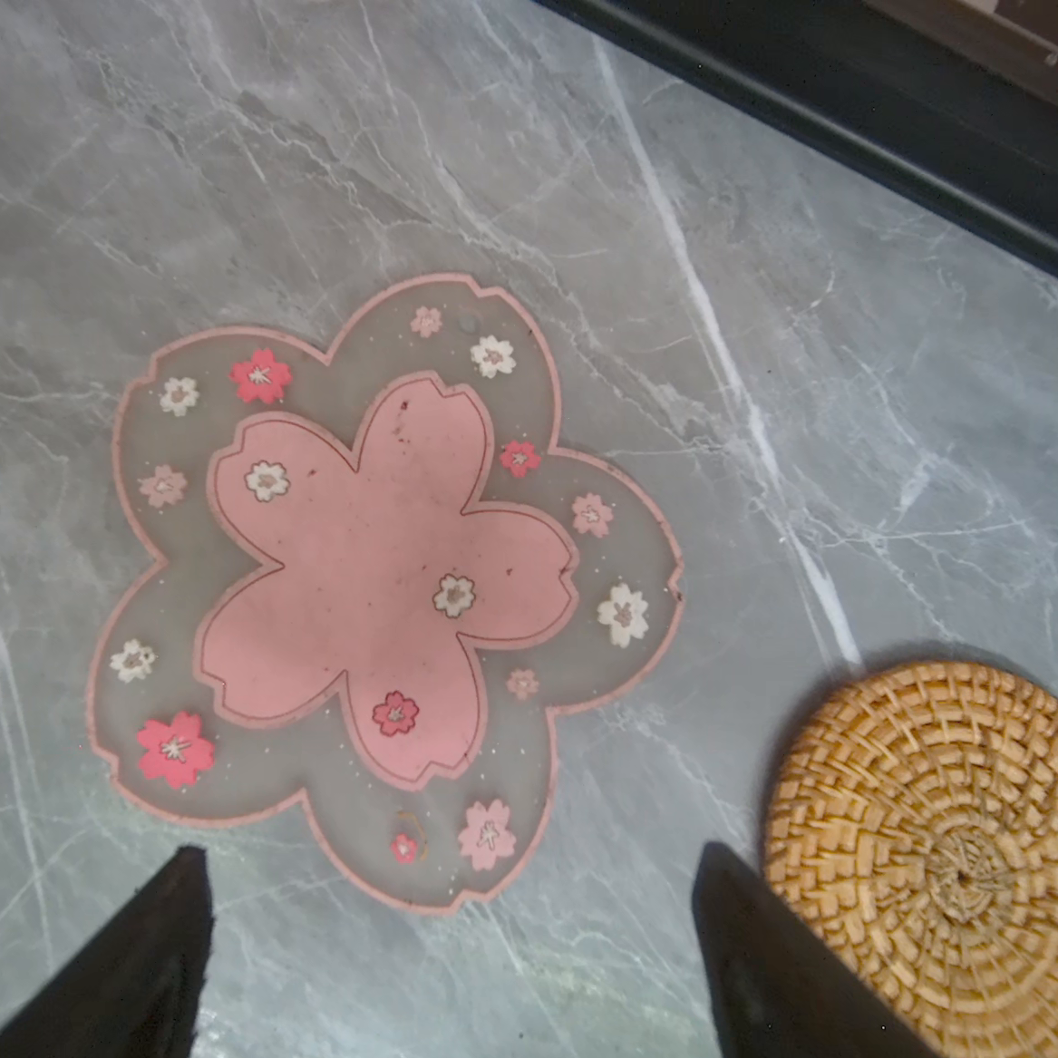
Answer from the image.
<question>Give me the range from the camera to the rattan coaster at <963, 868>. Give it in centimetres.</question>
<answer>About 15.8 cm.</answer>
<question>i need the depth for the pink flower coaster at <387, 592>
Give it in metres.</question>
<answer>About 0.160 m from the camera.</answer>
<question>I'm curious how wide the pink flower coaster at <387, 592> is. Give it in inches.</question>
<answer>Something like 5.8 in.</answer>
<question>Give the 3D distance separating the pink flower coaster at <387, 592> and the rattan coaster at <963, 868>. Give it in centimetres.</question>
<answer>That's roughly 16.4 cm.</answer>
